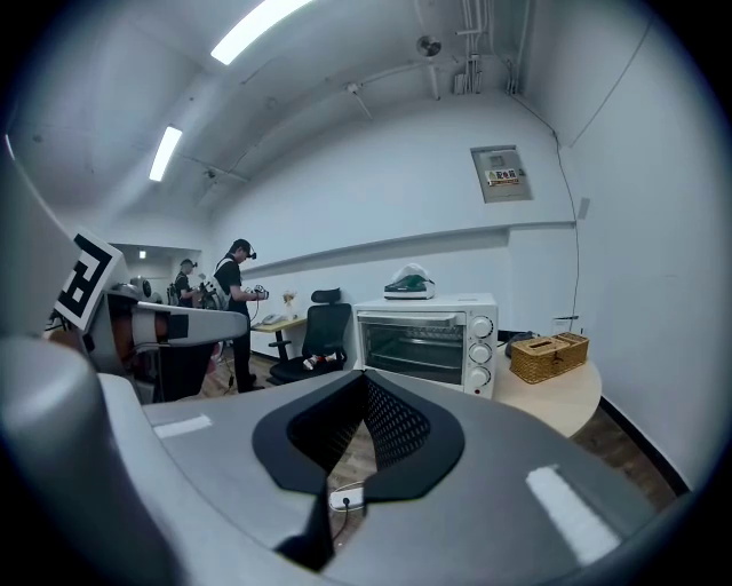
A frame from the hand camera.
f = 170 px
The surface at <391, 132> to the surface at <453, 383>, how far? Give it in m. Somewhere around 2.08 m.
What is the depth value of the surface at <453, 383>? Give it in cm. The surface at <453, 383> sits about 41 cm away.
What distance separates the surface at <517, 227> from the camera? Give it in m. The camera is 1.08 m from the surface at <517, 227>.
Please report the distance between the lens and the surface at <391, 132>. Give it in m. It's about 1.39 m away.
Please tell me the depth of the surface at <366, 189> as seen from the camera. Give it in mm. I'd say 1524 mm.
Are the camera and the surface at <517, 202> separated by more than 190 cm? nope
